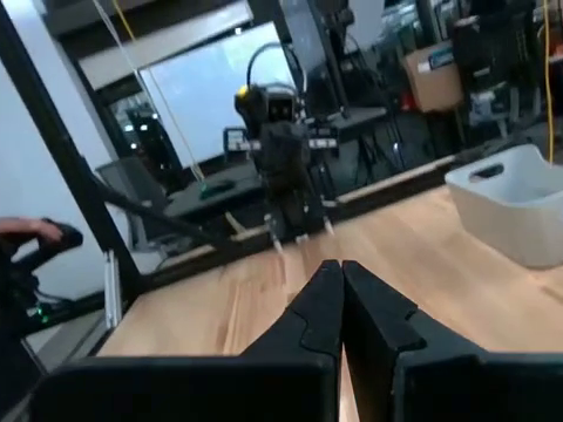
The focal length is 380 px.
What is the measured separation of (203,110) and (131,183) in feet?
2.869

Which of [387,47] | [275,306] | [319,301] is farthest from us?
[387,47]

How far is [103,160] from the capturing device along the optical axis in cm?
357.0

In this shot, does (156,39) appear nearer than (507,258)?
No

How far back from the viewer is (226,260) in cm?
79.0

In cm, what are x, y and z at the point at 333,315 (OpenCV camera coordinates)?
(1.0, 2.0, 7.0)

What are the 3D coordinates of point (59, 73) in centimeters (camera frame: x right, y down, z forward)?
(-192.0, -119.5, 339.9)

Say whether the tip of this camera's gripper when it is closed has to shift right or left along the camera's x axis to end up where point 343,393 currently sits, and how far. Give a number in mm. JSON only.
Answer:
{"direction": "right", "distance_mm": 37}

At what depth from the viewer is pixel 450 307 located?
391 mm

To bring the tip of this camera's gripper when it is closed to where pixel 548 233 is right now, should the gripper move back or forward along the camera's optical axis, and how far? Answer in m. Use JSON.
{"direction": "forward", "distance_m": 0.260}

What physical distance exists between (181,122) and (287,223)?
2806 mm

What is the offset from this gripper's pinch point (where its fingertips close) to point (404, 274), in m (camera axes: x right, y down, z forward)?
(0.144, 0.066, 0.382)

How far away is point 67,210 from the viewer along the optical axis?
10.005 ft

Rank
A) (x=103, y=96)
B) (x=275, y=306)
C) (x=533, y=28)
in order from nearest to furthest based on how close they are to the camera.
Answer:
1. (x=275, y=306)
2. (x=533, y=28)
3. (x=103, y=96)

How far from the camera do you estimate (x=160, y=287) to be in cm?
80.2

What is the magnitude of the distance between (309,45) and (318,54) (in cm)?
10.1

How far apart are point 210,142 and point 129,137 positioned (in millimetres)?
909

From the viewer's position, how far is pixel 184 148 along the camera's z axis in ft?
11.125

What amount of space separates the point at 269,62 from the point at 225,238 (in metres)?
2.758

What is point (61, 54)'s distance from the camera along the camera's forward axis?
3453 millimetres

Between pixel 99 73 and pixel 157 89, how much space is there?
69.5 centimetres

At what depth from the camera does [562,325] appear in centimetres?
31.1

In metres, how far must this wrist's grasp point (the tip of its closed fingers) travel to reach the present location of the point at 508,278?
0.376

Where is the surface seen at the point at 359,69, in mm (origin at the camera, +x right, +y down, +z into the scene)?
(724, -1306, 3448)

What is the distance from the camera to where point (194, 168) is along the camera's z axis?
3.432 m

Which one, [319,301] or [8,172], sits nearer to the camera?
[319,301]

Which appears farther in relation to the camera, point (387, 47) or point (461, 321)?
point (387, 47)
